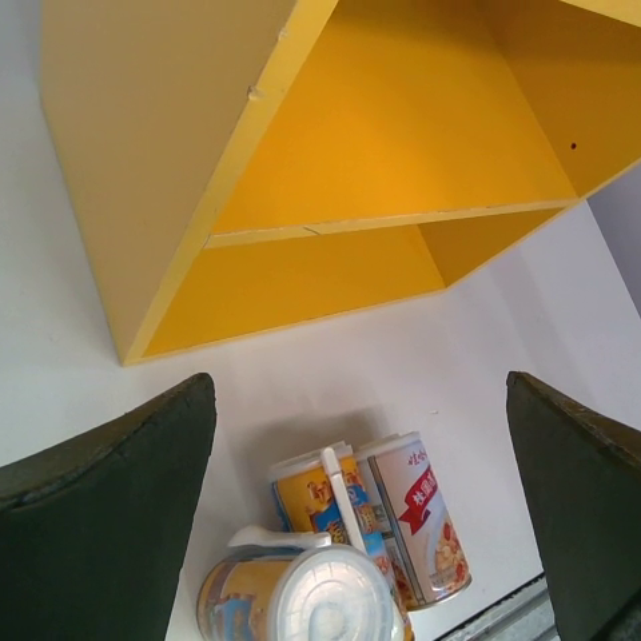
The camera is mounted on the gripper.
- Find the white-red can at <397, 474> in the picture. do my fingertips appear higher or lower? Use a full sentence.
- The fingertips are higher in the picture.
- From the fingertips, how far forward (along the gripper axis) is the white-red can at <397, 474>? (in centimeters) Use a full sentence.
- The axial distance from the jaws to the white-red can at <397, 474> is 8.1 cm.
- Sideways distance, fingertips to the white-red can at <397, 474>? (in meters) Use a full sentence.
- The off-center distance of the white-red can at <397, 474> from the gripper centerline is 0.025 m right.
